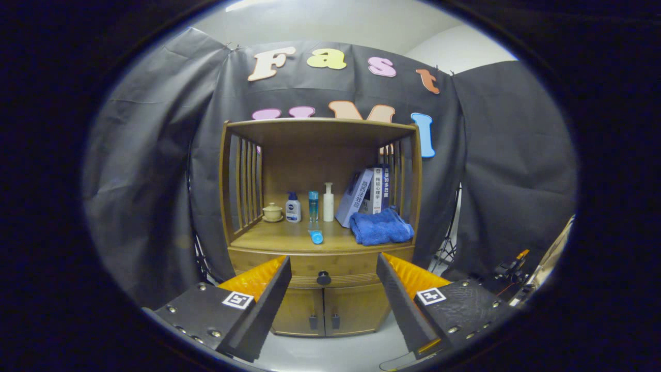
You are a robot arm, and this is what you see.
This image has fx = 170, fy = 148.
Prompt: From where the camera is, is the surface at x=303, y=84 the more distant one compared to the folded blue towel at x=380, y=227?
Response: yes

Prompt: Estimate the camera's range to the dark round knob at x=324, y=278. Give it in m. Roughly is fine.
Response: 0.39 m

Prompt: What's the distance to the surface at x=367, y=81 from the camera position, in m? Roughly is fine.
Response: 0.76 m

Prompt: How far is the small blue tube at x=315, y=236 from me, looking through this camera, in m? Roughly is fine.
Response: 0.45 m

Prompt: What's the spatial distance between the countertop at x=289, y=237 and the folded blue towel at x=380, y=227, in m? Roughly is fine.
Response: 0.28 m

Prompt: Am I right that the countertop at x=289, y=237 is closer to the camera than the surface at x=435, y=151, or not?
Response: yes

